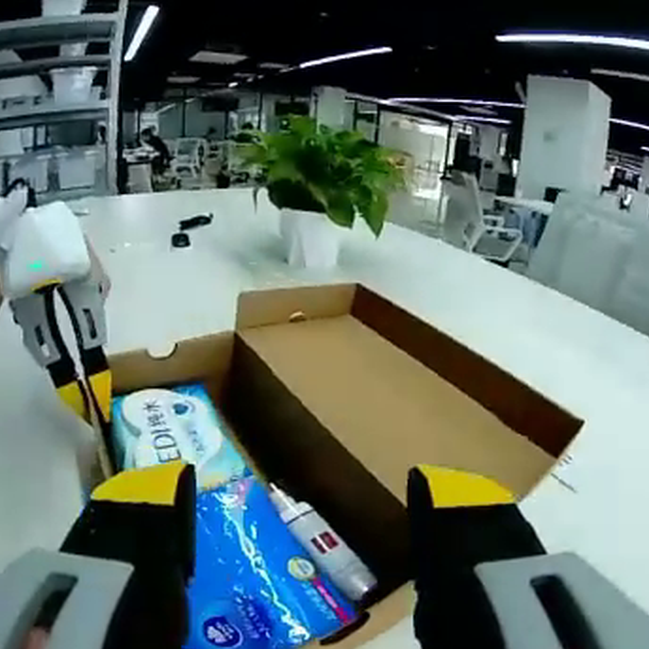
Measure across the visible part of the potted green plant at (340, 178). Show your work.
Actual span ≈ 25.9 cm
Endpoints: (279, 207), (392, 154)
Span in the image = sqrt((392 - 279)^2 + (207 - 154)^2) = 125 px
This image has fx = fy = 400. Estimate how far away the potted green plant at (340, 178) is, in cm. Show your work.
Distance from the camera = focal length * actual span / span in the image = 400 * 25.9 / 125 = 82.9 cm
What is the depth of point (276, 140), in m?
0.768
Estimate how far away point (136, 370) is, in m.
0.349
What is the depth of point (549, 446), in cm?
25.5
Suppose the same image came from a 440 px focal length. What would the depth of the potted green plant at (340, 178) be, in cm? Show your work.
Distance from the camera = focal length * actual span / span in the image = 440 * 25.9 / 125 = 91.2 cm
